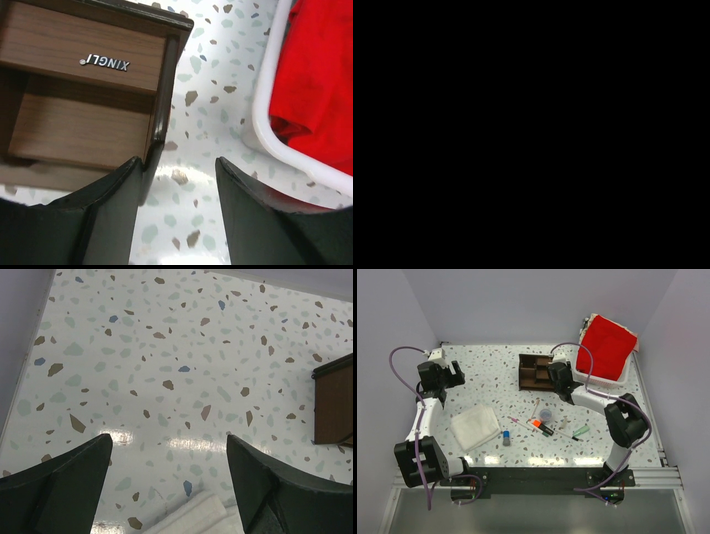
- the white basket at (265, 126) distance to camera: 18 cm
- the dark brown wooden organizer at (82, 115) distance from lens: 16 cm
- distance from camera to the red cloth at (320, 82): 19 cm
